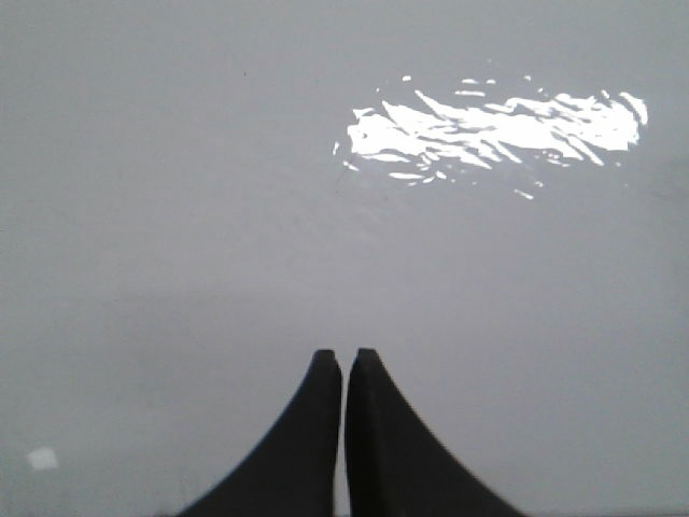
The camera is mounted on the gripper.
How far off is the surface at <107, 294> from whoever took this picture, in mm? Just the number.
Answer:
196
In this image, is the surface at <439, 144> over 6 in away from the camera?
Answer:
yes
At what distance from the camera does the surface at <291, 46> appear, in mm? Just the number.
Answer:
223
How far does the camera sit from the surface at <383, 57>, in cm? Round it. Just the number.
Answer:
22
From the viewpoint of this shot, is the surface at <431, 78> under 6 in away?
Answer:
no
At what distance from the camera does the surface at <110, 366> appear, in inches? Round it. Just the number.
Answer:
7
